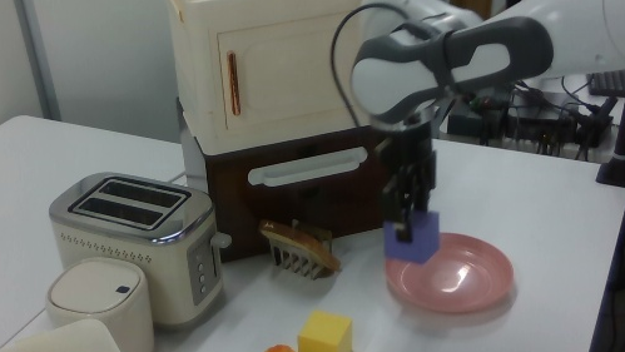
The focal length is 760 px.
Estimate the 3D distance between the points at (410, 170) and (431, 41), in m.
0.289
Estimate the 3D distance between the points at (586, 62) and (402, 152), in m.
0.335
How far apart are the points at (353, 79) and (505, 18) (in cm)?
19.9
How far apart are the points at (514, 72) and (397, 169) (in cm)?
31.5
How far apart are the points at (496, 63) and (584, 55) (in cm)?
7.8
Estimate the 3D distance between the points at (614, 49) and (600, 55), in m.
0.015
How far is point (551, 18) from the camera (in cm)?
70.7
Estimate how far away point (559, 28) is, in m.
0.706
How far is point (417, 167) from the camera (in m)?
1.075
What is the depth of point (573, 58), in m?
0.714
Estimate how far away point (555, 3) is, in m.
0.707
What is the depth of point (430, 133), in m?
1.036
